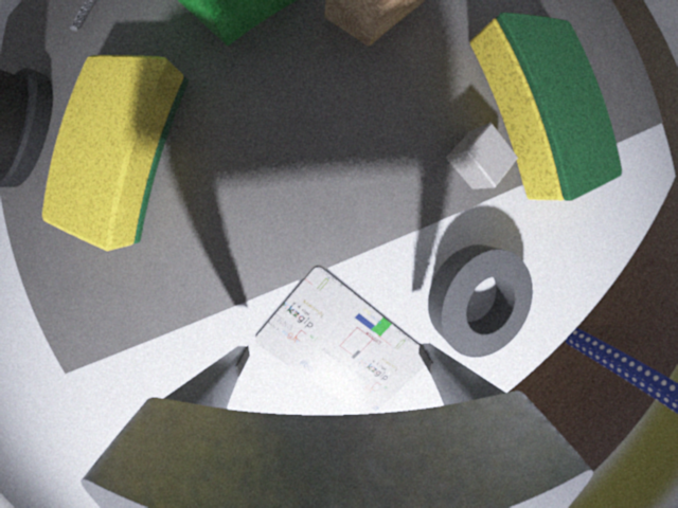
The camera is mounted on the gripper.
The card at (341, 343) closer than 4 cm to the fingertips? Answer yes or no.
Yes

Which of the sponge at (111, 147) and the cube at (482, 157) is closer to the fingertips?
It's the cube that's closer.

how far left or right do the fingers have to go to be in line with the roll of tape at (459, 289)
Best guess: 6.0 cm to the right.

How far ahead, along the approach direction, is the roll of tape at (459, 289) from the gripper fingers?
That'd be 0.5 cm.

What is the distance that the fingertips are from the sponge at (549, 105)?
The fingertips are 15.8 cm from the sponge at (549, 105).

